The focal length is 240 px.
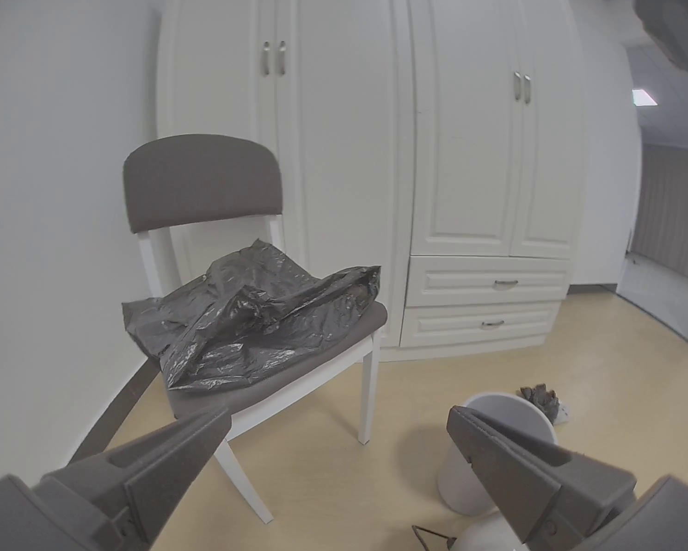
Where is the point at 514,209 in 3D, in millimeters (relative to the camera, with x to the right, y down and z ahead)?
(600, -239, 731)

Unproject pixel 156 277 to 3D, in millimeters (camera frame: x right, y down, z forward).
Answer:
(-417, -1, 446)

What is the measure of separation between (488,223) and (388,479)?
2.744 feet

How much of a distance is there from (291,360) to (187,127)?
75.8cm

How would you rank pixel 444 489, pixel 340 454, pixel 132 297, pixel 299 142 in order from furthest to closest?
pixel 132 297 > pixel 299 142 > pixel 340 454 > pixel 444 489

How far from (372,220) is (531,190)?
1.976 feet

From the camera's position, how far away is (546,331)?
0.931m

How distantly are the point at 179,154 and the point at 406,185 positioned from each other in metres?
0.601

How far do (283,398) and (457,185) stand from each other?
29.54 inches

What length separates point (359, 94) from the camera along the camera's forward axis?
1.943 ft

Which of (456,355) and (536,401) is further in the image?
(456,355)

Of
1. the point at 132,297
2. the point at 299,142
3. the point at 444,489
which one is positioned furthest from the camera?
the point at 132,297

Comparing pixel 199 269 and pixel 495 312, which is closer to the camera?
pixel 199 269

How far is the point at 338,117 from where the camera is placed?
614 mm

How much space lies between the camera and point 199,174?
1.520ft

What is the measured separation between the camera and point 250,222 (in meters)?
0.689

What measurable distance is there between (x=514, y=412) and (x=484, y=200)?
63.6 centimetres

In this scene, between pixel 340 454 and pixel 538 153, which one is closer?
pixel 340 454

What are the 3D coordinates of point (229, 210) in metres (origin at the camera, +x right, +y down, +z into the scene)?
(-0.272, -0.159, 0.532)

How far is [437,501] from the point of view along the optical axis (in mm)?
411

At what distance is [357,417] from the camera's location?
676 millimetres

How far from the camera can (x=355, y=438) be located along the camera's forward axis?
60.6 cm

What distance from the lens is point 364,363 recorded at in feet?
1.614
